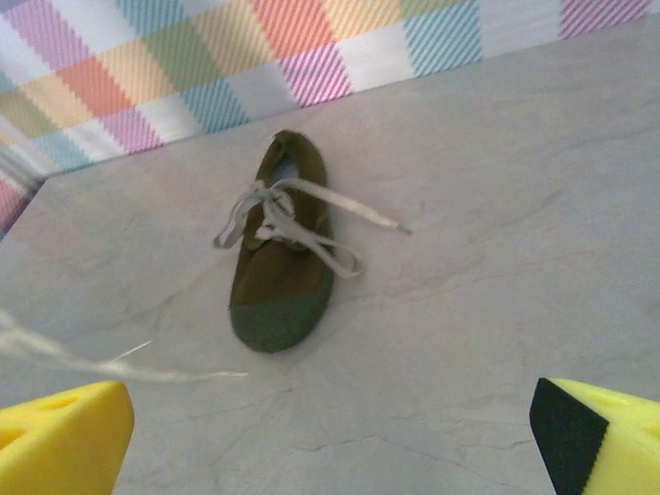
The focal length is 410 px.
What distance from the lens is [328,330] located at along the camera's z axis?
36.5 cm

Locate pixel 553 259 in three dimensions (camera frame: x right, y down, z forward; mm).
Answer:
(186, 8, 328)

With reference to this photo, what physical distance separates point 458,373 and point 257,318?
17.0 centimetres

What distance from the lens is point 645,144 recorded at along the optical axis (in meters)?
0.36

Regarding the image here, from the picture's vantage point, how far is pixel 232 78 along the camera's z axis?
591 millimetres

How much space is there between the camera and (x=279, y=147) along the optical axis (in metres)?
0.47

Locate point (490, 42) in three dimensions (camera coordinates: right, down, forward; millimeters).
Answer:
(207, -258, 502)

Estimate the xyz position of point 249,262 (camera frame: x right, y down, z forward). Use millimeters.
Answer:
(-74, 13, 393)

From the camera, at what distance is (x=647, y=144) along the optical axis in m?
0.36

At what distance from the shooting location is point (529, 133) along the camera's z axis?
417mm

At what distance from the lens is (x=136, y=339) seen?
0.45 meters

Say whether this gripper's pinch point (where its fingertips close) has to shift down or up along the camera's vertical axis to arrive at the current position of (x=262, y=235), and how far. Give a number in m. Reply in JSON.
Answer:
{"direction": "up", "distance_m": 0.048}

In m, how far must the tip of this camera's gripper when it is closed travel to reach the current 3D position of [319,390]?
0.26

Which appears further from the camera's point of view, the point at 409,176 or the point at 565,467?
the point at 409,176

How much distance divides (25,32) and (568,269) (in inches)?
29.66

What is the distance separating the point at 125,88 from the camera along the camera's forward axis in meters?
0.63

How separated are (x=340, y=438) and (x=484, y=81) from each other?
0.44 m

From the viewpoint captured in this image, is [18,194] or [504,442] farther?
[18,194]

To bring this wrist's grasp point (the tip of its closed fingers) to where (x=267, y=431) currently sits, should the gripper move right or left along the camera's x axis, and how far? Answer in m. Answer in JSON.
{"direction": "left", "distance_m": 0.048}

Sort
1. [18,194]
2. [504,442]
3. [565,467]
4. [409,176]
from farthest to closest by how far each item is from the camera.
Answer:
[18,194], [409,176], [504,442], [565,467]

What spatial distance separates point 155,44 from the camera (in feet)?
1.85

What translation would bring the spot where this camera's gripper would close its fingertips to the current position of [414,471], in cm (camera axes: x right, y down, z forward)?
(5.9, 11.7, 18.1)

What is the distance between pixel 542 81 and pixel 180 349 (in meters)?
0.49

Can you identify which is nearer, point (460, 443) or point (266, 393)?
point (460, 443)

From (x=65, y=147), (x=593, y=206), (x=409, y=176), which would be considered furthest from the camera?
(x=65, y=147)

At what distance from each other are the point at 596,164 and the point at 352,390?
29.8cm

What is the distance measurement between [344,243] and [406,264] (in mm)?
72
